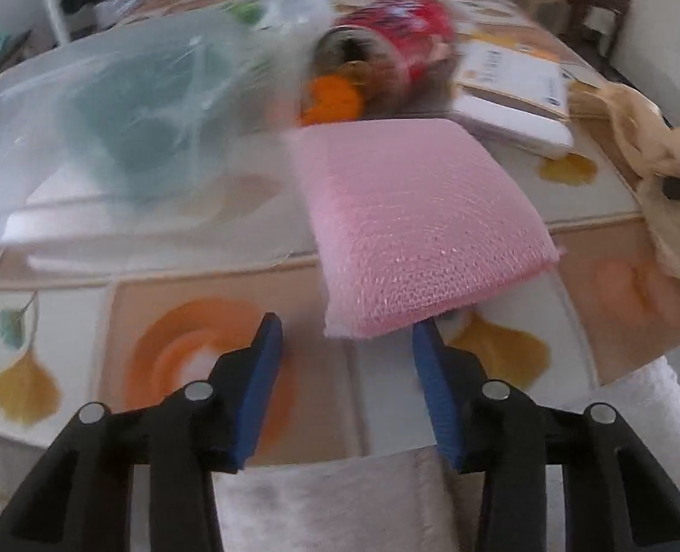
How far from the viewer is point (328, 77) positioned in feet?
0.56

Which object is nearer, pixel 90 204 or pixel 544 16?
pixel 90 204

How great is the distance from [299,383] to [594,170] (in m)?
0.21

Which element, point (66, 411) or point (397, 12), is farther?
point (397, 12)

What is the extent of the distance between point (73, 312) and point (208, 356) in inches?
2.91

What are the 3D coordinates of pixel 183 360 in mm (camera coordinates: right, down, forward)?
(-58, 33, 128)

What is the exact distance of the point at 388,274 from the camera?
0.11 m

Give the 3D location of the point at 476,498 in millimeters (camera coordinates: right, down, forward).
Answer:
(44, 76, 102)

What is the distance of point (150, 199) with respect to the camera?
17.1 centimetres

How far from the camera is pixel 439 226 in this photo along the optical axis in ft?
0.40

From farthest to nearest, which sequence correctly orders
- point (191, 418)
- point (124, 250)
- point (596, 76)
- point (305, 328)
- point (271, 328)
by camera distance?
point (596, 76)
point (124, 250)
point (305, 328)
point (271, 328)
point (191, 418)

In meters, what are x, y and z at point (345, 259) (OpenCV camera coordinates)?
(0.002, -0.005, 0.114)

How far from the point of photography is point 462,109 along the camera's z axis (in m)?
0.17

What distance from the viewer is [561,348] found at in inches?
4.98

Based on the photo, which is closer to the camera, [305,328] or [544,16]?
[305,328]

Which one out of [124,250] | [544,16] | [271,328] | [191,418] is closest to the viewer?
[191,418]

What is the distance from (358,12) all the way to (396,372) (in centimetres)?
18.6

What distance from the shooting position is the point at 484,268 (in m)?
0.11

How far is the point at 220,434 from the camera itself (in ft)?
0.24

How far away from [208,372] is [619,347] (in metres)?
0.17

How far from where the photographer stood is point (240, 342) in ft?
0.43

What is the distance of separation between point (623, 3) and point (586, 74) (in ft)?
4.63

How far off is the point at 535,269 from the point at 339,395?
80mm
